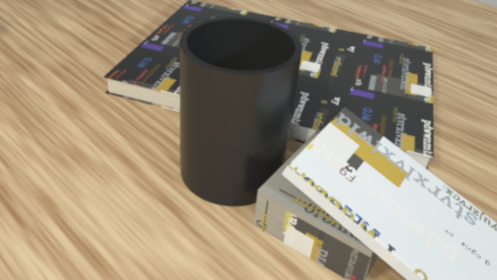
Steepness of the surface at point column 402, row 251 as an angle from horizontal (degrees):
19
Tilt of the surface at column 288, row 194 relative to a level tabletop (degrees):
0
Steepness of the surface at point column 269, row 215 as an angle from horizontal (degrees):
90
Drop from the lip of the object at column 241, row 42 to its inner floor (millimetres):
85
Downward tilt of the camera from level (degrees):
39
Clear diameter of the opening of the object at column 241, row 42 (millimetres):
59
